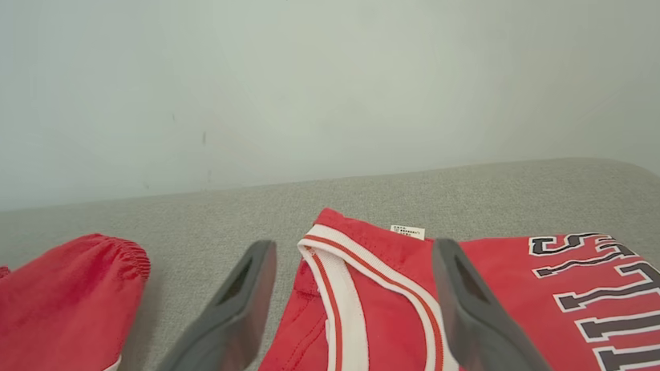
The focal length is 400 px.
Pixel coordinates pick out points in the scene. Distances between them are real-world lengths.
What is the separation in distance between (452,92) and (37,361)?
0.490 m

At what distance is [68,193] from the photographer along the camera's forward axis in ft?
2.117

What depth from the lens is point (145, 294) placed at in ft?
0.935

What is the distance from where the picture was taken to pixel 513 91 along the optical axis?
0.508 m

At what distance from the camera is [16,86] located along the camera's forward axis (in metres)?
0.560

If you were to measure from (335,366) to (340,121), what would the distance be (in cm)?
39.9

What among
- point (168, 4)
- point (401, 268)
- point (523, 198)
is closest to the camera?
point (401, 268)

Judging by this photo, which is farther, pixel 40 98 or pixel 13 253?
pixel 40 98

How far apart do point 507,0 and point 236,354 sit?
0.507 m

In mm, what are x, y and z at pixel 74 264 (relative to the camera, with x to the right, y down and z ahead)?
(-163, 51, 260)

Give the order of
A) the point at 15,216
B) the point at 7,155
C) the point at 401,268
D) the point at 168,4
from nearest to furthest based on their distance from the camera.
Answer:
1. the point at 401,268
2. the point at 15,216
3. the point at 168,4
4. the point at 7,155

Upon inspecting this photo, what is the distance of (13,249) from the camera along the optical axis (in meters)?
0.371

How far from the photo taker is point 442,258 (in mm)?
95

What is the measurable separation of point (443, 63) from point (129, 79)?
16.06 inches

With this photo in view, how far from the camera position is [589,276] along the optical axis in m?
0.198

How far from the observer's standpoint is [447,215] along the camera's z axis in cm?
32.2

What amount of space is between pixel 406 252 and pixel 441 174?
170mm

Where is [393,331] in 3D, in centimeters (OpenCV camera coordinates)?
(3.3, 7.7, 20.1)

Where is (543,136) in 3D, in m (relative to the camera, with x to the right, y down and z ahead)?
(0.301, -0.070, 0.536)

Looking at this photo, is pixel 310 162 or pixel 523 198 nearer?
pixel 523 198

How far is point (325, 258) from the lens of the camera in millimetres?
244

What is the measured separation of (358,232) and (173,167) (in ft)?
1.446

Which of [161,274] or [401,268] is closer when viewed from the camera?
[401,268]
